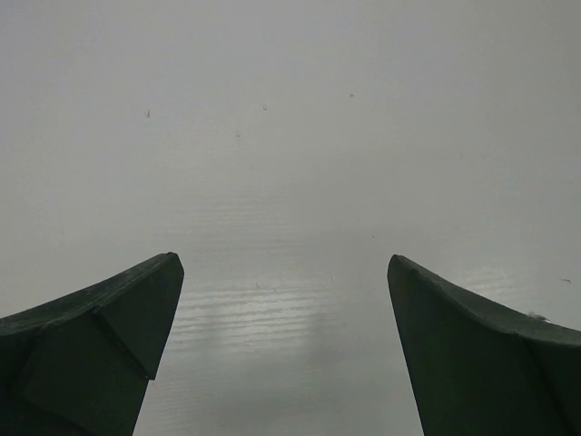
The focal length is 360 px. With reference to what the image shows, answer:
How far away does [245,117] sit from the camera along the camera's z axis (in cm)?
29.0

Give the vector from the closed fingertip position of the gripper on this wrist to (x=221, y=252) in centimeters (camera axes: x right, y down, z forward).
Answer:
(-4.6, 0.5, 10.0)

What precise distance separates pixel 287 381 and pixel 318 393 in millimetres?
21

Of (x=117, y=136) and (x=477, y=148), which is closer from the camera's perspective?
(x=117, y=136)

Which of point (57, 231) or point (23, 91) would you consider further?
point (23, 91)

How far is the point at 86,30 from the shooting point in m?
0.307

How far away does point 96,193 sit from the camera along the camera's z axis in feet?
0.840

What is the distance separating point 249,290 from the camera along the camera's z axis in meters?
0.242

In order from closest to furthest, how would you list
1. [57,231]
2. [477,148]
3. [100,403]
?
[100,403] → [57,231] → [477,148]

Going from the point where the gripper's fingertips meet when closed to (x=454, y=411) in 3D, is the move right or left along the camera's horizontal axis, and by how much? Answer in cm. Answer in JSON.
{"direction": "right", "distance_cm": 4.4}

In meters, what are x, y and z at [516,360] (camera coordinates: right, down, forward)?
(0.040, 0.025, 0.063)

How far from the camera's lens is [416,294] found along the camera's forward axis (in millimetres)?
116

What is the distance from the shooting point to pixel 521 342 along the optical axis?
62mm

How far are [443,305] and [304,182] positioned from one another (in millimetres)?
190

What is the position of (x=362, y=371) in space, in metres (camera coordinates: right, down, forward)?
(0.044, 0.098, 0.231)

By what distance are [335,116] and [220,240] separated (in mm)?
141

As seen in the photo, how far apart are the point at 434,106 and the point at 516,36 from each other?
0.449 ft

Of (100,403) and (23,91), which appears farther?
(23,91)

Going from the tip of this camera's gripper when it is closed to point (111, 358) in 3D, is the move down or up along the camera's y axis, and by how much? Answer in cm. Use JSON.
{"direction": "down", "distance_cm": 2.1}

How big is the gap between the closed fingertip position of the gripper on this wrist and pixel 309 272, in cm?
10.4

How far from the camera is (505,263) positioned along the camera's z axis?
0.874 feet

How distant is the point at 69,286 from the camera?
0.232 m

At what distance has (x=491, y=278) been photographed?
0.262 meters

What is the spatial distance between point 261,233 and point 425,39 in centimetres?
25.2

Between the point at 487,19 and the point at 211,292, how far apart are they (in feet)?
1.239

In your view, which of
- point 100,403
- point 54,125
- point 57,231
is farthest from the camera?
point 54,125

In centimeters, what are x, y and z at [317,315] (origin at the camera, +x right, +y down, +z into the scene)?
(1.5, 6.4, 24.0)
